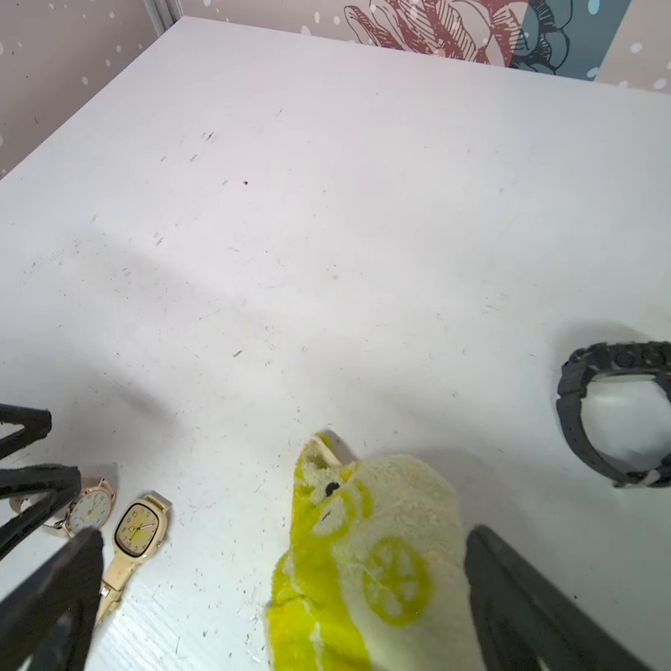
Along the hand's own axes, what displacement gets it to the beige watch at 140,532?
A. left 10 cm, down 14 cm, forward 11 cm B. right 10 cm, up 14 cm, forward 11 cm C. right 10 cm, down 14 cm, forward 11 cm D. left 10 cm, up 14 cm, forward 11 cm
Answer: A.
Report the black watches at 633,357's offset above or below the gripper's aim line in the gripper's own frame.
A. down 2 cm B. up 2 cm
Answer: A.
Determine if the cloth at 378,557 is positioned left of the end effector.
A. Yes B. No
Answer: B.
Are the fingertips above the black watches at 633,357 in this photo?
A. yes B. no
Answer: B.
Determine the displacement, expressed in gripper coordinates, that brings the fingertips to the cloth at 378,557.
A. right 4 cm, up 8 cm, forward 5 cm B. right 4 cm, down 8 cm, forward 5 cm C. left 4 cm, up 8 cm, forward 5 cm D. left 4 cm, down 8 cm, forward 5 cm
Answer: B.
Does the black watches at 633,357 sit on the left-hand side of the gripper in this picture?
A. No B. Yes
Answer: A.
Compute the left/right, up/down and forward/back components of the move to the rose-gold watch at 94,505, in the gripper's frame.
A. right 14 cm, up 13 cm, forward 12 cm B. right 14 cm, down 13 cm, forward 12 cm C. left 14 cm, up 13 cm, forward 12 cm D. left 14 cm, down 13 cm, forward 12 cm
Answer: D.
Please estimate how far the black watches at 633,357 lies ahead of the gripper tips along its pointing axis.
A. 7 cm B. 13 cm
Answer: B.
